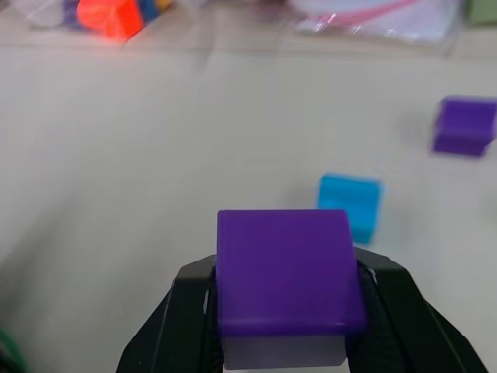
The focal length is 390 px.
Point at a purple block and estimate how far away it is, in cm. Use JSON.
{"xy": [285, 271], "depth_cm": 7.8}
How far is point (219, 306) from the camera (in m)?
0.075
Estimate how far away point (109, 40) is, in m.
0.430
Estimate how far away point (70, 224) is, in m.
0.238
